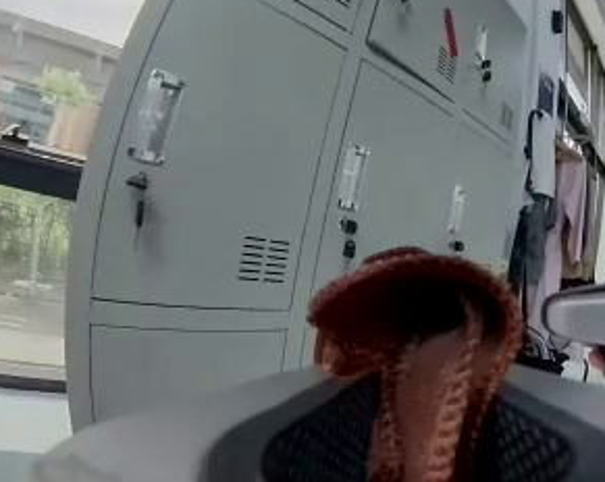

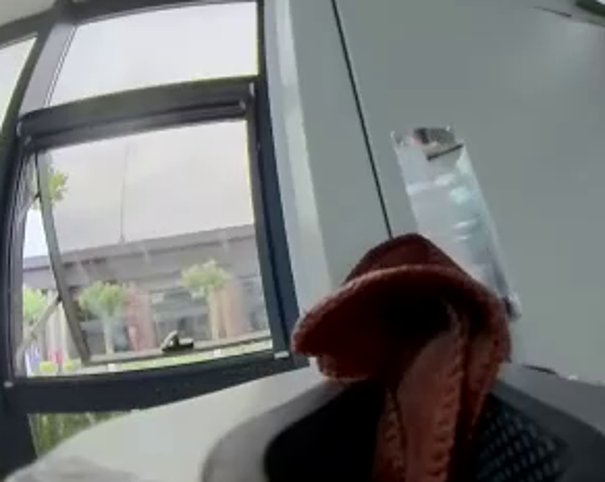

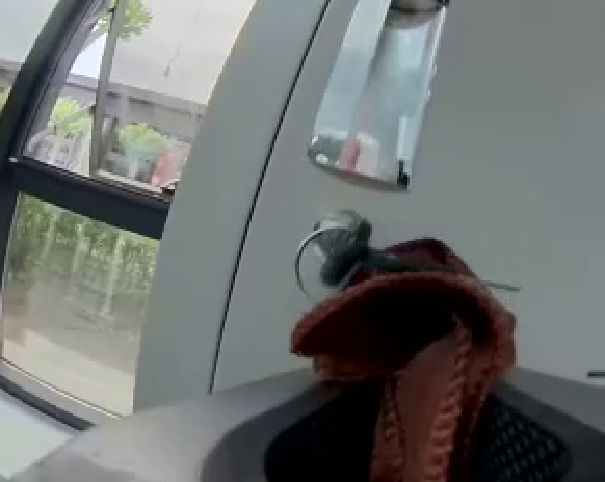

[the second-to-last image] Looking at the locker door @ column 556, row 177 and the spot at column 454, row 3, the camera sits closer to the locker door @ column 556, row 177.
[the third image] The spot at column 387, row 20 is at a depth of eleven centimetres.
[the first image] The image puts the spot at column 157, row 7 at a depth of thirty-three centimetres.
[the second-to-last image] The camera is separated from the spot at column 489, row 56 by seventeen centimetres.
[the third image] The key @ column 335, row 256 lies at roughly eleven centimetres from the camera.
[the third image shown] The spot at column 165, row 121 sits one hundred two centimetres from the camera.
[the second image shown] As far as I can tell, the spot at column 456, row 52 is seventeen centimetres from the camera.
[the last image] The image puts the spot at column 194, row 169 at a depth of twelve centimetres.
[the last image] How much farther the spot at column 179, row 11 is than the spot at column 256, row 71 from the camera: eighty-three centimetres.
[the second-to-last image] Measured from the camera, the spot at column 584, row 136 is fifteen centimetres away.
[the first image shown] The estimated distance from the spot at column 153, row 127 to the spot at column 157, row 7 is fifteen centimetres.
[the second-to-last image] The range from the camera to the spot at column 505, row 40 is seventeen centimetres.
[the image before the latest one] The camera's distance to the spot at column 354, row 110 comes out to fifteen centimetres.
